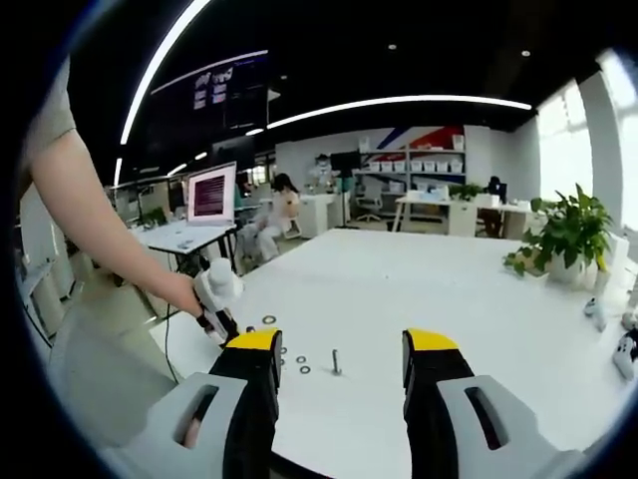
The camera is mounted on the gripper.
The spot at (x=197, y=93) and the spot at (x=291, y=370): distance, in metres? Reply in plain English. Estimated: 0.97 m.
What's the distance to the spot at (x=326, y=240) from the camera position, in metres? Reply in plain English. About 1.14 m.
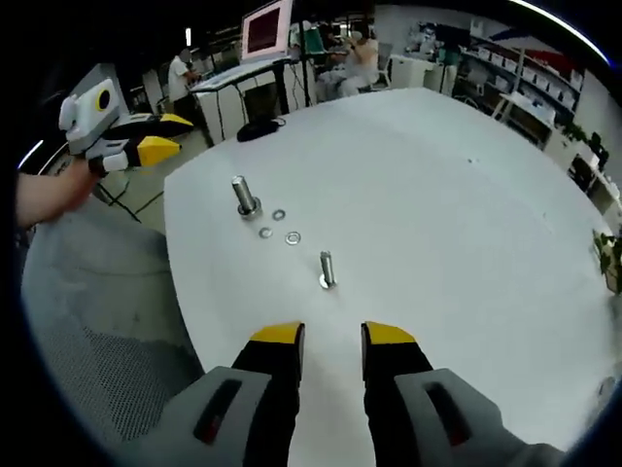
The large threaded stud near (x=244, y=195) and the smaller bolt near (x=328, y=269): distance, in metres? Reply in plain English. Estimated: 0.15 m.
What's the distance to the large threaded stud near (x=244, y=195) from the camera position, in metres? Reply in plain English. About 0.26 m.
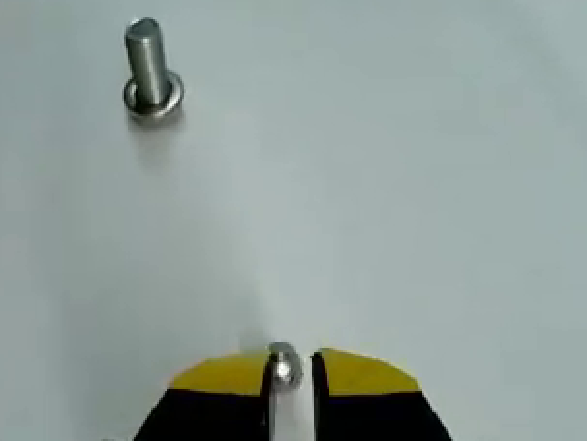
The spot at (x=525, y=374) and the washer near (x=285, y=366): distance, in metres? Reply in plain English. Estimated: 0.14 m.
What's the distance to the threaded stud near (x=146, y=68) from the camera position, in metres? Reply in plain English. About 0.19 m.
